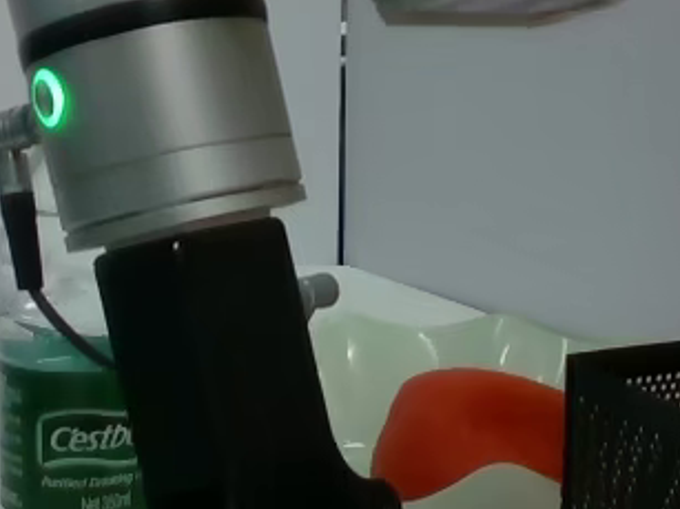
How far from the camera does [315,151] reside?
1010 mm

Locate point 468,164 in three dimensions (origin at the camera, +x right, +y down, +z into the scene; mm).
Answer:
(85, -59, 888)

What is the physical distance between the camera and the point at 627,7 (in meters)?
0.748

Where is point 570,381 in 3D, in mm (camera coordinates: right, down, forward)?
(60, 33, 352)

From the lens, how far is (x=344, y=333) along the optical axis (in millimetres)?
602

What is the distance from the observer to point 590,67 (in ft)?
2.558

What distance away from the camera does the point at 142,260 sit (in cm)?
26.2

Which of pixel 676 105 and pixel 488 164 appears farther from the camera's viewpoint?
pixel 488 164

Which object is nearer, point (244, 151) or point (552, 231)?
point (244, 151)

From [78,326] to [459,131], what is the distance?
500 mm

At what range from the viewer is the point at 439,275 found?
0.927 m

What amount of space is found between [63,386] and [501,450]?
153mm

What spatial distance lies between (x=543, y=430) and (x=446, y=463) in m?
0.040

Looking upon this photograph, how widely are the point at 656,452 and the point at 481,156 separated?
1.861ft

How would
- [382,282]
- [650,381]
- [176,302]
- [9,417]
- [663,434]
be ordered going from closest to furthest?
[176,302]
[663,434]
[650,381]
[9,417]
[382,282]

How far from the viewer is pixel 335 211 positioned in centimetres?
102.4

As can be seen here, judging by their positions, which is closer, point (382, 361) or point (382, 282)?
point (382, 361)

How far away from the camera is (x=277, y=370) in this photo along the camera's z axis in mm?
268

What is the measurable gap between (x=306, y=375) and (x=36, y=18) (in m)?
0.088

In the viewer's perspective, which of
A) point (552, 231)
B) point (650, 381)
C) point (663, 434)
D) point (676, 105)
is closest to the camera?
point (663, 434)

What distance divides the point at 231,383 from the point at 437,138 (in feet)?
2.190

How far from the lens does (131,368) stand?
26.9cm

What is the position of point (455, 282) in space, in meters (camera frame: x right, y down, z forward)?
(0.078, 0.019, 0.912)
